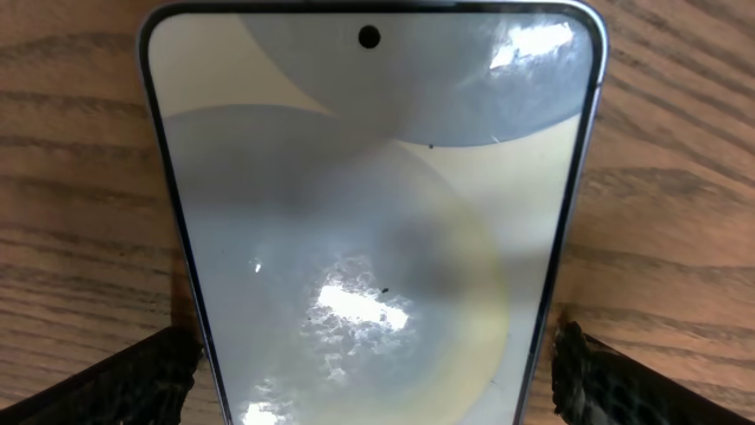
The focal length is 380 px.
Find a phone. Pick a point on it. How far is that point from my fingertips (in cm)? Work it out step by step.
Where the fingertips would meet: at (374, 349), depth ~ 9.5 cm
Phone: at (373, 128), depth ~ 7.0 cm
Ahead = object depth - fingertip depth = 7.0 - 9.5 = -2.5 cm
Right of the fingertips ~ 0.0 cm
Down from the fingertips ~ -4.9 cm
Distance = sqrt(ahead**2 + right**2 + down**2) = sqrt((-2.5)**2 + 0.0**2 + (-4.9)**2) = 5.5 cm
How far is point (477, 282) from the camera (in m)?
0.084
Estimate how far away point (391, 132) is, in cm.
7.1
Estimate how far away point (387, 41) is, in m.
0.064
